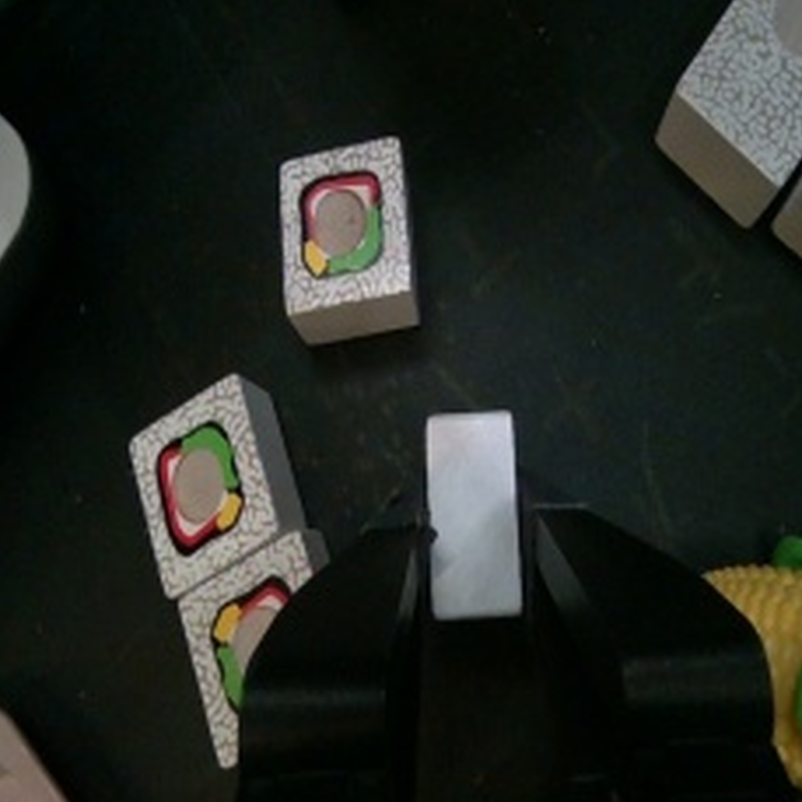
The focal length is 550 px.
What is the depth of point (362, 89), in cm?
19.0
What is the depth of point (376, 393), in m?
0.175
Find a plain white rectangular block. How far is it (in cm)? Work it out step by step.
Position in the image: (471, 457)
Endpoints: (432, 517), (516, 514)
Size in the image = √((516 - 432)² + (517 - 514)²) = 84 px
Actual size ≈ 2.0 cm
Depth = focal length × actual size / size in the image = 550 × 2.0 / 84 = 13.1 cm
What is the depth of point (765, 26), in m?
0.155
